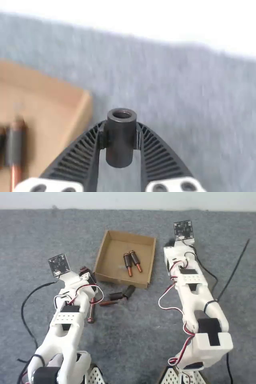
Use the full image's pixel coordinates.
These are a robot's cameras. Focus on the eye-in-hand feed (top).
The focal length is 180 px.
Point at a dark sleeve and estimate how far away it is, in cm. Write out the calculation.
Position in the image: (121, 137)
Endpoints: (119, 167), (120, 108)
Size in pixels = sqrt((120 - 119)^2 + (167 - 108)^2) = 59 px
Physical size ≈ 3.8 cm
Distance = focal length * physical size / size in pixels = 180 * 3.8 / 59 = 11.6 cm
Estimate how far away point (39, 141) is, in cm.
19.1
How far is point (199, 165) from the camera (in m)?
0.199
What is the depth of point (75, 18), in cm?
29.1
